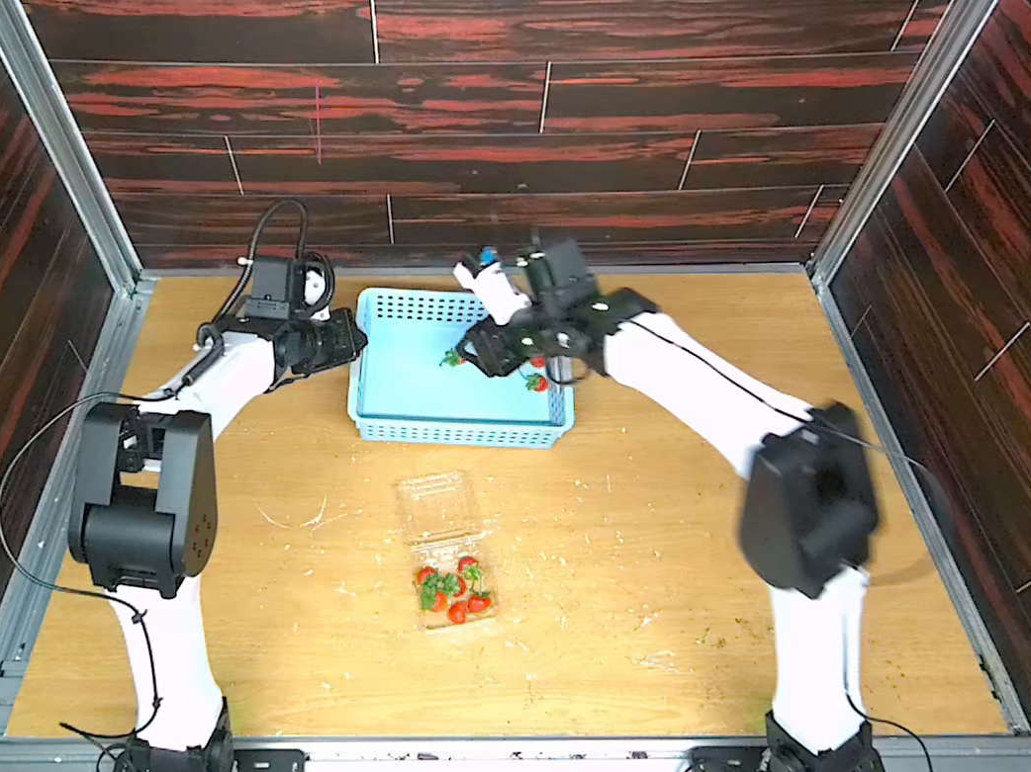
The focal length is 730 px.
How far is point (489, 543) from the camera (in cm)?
92.6
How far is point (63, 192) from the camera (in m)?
1.08
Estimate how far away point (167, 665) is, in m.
0.59
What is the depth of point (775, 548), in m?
0.54
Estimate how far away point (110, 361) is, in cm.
116.1
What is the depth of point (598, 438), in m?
1.01
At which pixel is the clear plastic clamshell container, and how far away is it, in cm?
(458, 584), 87.6 cm
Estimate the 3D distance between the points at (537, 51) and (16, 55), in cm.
66.8
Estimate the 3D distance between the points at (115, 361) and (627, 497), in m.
0.81
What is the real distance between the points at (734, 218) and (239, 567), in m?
0.92
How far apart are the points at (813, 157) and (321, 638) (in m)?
0.97
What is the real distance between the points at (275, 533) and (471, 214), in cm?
56.9
